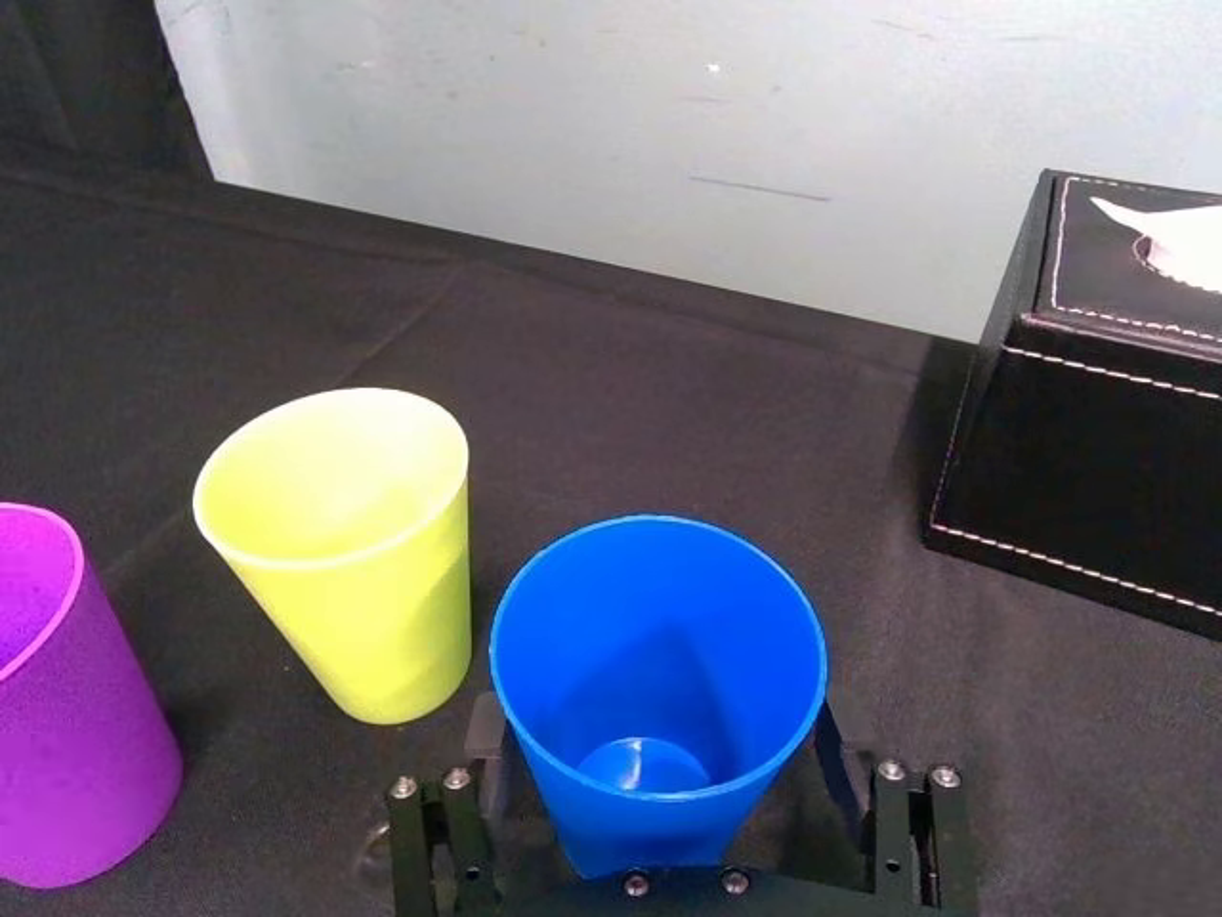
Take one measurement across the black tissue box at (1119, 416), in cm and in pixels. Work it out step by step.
Actual size ≈ 14.4 cm
Opposite edges: (1069, 592), (1184, 191)
Apparent size = √((1184 − 1069)² + (592 − 191)²) = 417 px
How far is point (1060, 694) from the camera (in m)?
0.23
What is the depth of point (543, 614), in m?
0.17
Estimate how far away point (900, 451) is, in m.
0.31
